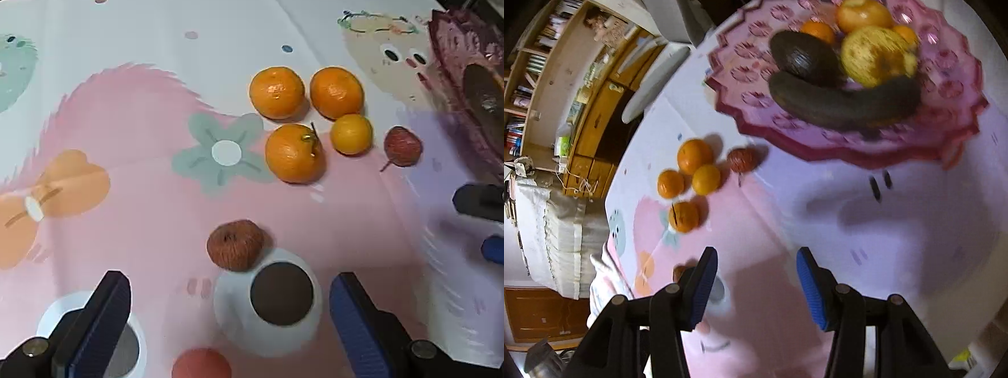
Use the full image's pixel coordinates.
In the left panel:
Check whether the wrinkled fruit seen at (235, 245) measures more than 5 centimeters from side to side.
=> no
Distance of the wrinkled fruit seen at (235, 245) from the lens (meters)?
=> 0.193 meters
